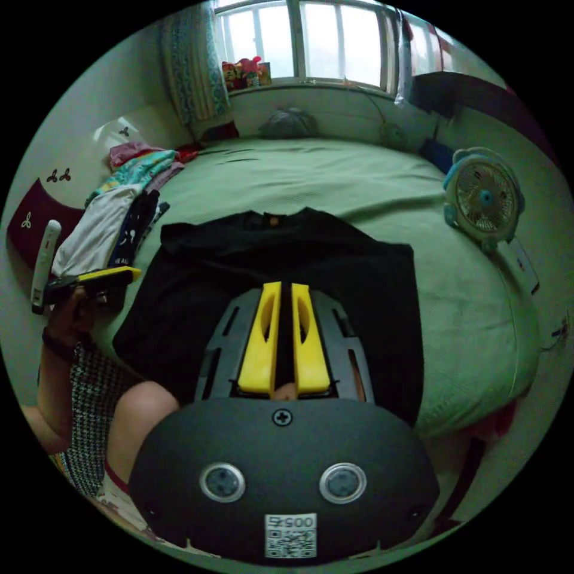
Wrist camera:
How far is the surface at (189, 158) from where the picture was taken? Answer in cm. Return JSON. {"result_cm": 85.6}
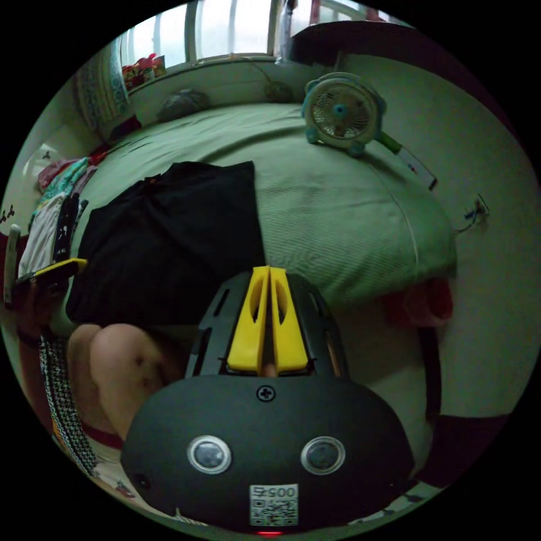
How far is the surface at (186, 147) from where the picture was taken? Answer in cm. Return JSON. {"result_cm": 44.5}
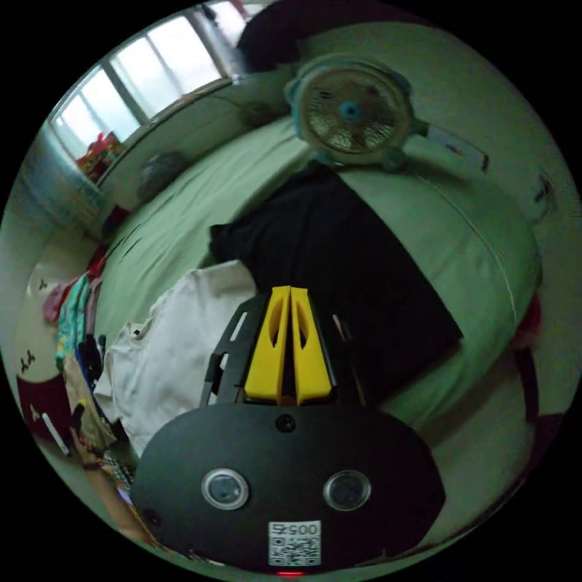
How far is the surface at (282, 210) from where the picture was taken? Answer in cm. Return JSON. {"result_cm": 31.7}
